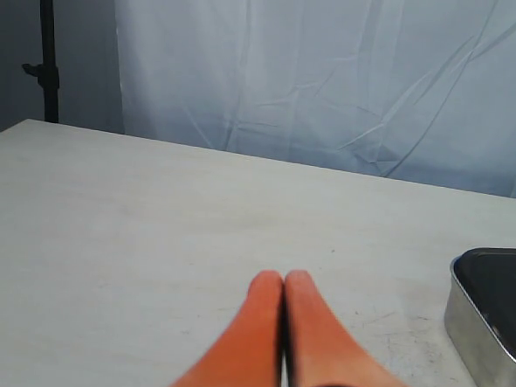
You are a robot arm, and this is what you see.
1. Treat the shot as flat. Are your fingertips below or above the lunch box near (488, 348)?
above
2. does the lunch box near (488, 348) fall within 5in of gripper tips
no
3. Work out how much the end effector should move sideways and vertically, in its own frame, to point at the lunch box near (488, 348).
right 6.1in; down 6.0in
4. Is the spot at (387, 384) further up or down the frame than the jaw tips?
down
